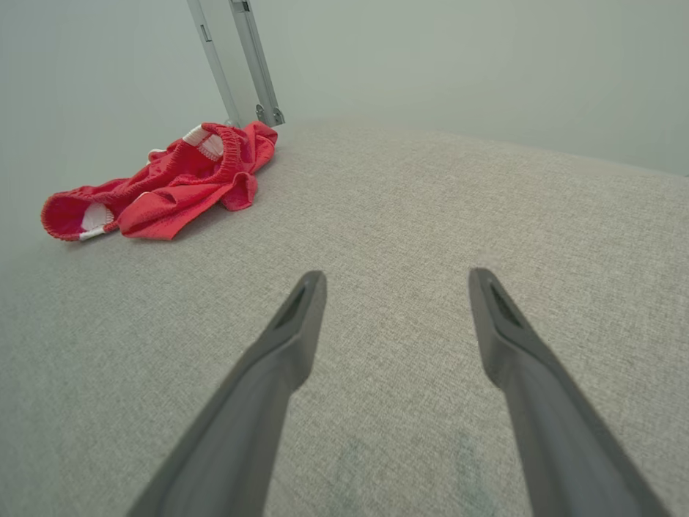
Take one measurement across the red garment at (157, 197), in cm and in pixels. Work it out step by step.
True size ≈ 21.8 cm
Endpoints: (68, 240), (275, 141)
Apparent size = √((275 - 68)² + (240 - 141)²) = 229 px
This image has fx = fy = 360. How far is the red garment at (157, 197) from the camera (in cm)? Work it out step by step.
Distance from the camera = focal length · true size / apparent size = 360 · 21.8 / 229 = 34.3 cm
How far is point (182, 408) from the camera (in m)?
0.19
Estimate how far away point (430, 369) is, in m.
0.18
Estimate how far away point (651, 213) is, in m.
0.26
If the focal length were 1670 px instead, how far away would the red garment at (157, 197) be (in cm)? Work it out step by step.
Distance from the camera = focal length · true size / apparent size = 1670 · 21.8 / 229 = 159.0 cm
